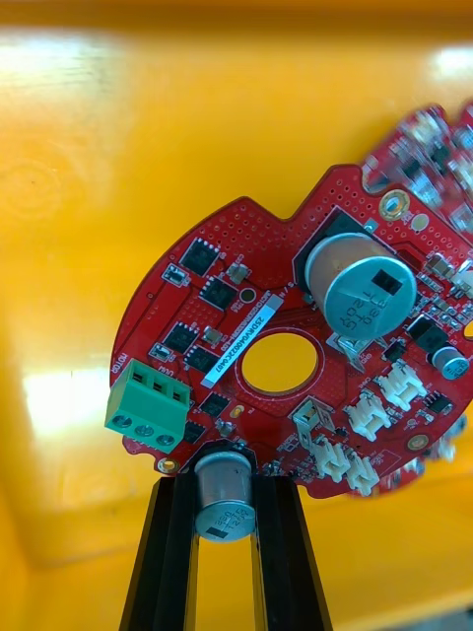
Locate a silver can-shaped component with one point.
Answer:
(225, 482)

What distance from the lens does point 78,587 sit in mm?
219

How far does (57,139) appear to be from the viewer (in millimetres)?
131

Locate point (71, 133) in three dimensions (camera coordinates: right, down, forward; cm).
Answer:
(-5.3, -5.9, 13.1)

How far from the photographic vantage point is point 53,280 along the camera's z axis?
0.502 ft

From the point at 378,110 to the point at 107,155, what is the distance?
0.341 feet

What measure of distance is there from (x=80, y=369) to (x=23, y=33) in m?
0.126

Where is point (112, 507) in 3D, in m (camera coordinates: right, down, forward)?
(-0.065, 0.114, 0.217)

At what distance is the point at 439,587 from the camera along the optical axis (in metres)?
0.220

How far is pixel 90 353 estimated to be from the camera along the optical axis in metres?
0.171

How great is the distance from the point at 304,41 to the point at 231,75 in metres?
0.028

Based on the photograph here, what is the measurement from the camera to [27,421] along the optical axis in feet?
0.594

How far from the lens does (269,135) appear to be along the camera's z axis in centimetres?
14.5

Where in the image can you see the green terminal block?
[148, 399]

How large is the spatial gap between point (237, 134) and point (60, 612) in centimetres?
25.8

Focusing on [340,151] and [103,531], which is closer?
[340,151]

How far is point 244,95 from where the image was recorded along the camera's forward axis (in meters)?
0.137

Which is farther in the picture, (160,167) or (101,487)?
(101,487)

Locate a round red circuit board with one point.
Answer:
(251, 251)

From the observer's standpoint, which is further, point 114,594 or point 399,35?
point 114,594
